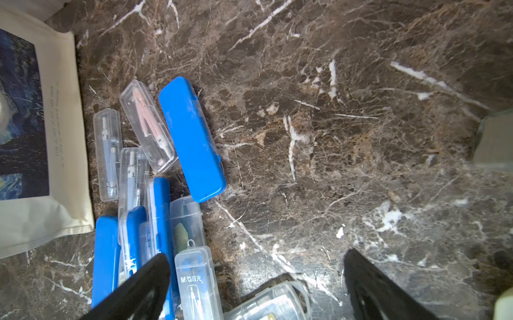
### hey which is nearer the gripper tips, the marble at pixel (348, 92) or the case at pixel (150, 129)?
the marble

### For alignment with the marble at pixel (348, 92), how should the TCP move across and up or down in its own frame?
right: 9.5 cm, then up: 6.2 cm

